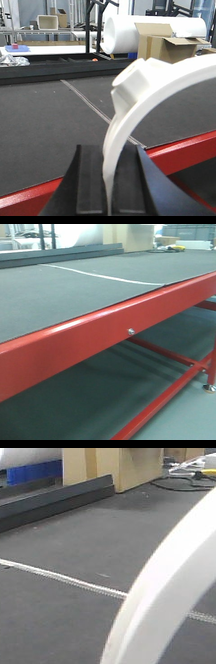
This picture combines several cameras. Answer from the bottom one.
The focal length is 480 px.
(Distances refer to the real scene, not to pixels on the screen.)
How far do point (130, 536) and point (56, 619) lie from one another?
518mm

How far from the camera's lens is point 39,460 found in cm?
200.0

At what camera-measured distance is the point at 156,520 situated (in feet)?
4.894

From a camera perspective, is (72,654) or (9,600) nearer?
(72,654)

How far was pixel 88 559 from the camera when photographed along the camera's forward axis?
3.840ft

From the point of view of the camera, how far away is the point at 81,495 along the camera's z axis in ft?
5.598

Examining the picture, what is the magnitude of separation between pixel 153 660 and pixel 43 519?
1472 mm

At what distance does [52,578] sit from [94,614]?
20.0cm

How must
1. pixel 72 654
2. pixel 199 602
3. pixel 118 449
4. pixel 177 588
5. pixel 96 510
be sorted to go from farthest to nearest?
pixel 118 449, pixel 96 510, pixel 199 602, pixel 72 654, pixel 177 588

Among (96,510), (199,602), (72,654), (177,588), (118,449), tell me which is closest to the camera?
(177,588)

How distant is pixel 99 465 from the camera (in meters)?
1.847

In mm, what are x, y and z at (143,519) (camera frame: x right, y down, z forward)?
(110, -113, 1497)

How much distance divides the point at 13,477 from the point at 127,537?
1.894 feet

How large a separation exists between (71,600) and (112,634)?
2.804 ft

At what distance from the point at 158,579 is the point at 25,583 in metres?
0.959

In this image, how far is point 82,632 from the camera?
0.828 m

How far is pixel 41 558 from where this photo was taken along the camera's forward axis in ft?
3.903

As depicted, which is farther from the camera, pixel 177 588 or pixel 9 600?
pixel 9 600

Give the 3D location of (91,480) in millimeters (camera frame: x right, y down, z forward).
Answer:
(-57, -264, 1716)

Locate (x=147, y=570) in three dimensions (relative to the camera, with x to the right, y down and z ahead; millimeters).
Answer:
(8, 3, 92)

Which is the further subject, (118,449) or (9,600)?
(118,449)

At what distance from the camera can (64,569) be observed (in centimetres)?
111.6

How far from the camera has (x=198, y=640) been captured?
2.626 feet
